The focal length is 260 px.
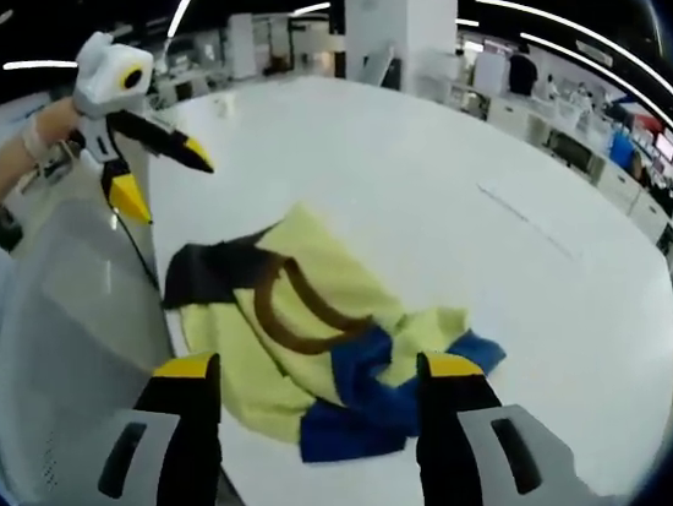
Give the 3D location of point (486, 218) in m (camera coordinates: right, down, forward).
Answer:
(0.259, -0.056, 0.392)

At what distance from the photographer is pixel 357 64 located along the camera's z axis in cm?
262.6

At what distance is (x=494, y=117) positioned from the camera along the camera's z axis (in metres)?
1.76

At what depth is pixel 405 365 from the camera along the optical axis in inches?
7.63

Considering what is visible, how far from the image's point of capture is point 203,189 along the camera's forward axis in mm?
442

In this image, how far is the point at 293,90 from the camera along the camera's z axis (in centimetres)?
115.7

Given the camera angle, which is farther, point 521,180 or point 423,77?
point 423,77

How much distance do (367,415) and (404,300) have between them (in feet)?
0.47

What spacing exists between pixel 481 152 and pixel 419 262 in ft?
1.66

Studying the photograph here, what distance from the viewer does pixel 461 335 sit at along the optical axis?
0.684 ft

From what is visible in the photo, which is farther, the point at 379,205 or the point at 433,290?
the point at 379,205

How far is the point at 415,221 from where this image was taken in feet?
1.25

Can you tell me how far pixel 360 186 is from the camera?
445 millimetres

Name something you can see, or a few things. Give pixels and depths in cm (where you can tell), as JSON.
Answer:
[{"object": "table", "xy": [444, 179], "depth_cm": 47.9}, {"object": "white pillar", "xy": [389, 9]}, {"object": "garment", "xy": [297, 316], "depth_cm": 25.4}]

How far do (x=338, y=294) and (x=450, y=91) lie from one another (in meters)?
3.28

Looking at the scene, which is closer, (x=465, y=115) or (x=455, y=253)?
(x=455, y=253)

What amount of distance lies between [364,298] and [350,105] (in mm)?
847

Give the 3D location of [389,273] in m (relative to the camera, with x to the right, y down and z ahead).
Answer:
(0.064, 0.025, 0.307)
